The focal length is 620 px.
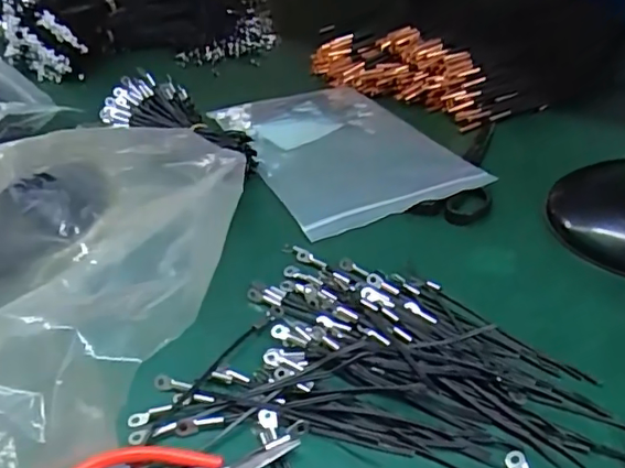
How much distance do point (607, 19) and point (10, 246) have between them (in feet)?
2.123

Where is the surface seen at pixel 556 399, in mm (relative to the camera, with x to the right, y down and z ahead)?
(124, 84, 315)

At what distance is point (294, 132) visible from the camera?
22.44 inches

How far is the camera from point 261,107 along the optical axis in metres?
0.593

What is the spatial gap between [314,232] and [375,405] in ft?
0.505

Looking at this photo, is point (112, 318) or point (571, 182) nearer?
point (112, 318)

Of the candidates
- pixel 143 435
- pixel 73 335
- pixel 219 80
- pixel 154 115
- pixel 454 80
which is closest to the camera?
pixel 73 335

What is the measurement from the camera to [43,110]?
0.575 metres

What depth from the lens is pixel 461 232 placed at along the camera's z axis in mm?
433

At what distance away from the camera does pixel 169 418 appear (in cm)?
31.3

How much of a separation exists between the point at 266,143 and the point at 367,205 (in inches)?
5.58

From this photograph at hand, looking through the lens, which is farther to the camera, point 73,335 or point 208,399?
point 208,399

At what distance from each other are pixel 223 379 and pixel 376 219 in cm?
17.4

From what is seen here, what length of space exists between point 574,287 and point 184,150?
0.921 feet

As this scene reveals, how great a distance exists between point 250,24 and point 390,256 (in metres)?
0.475

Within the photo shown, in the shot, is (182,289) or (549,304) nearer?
(182,289)

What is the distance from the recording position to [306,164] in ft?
1.720

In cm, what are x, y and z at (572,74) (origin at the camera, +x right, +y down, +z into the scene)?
(25.9, -15.9, 61.8)

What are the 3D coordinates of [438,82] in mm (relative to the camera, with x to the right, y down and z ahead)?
(119, -144, 590)

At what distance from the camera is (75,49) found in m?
0.692

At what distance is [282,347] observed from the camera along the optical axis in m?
0.345

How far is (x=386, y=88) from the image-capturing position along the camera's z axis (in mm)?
627

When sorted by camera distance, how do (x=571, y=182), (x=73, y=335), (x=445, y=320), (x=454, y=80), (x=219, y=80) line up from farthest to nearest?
(x=219, y=80) → (x=454, y=80) → (x=571, y=182) → (x=445, y=320) → (x=73, y=335)
